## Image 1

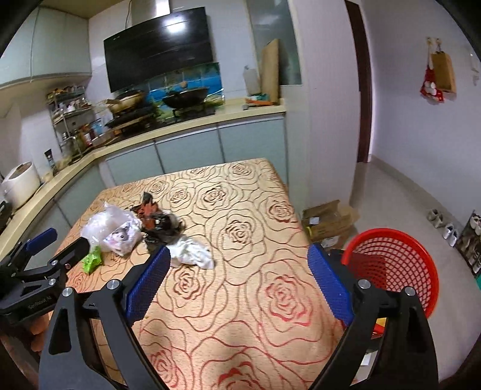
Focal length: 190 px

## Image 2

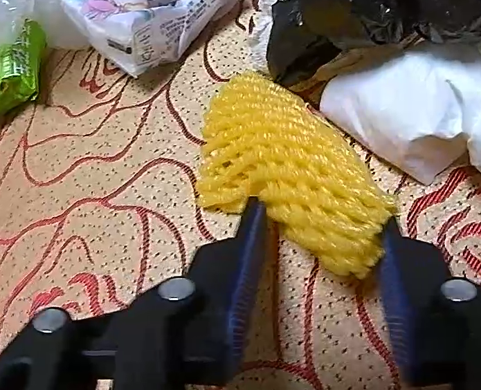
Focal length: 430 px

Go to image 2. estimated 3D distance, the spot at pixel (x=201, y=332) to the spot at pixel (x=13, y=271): 11.3 cm
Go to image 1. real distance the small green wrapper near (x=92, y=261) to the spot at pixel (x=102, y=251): 5.0 cm
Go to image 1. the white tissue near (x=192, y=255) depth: 26.8 cm
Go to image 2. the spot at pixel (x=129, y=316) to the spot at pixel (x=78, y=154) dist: 11.2 cm
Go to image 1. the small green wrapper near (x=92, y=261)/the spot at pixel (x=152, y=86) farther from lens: the spot at pixel (x=152, y=86)
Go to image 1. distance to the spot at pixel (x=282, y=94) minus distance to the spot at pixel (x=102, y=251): 58.0 cm
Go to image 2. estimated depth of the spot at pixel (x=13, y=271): 15.4 cm
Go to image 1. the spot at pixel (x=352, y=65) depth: 57.2 cm
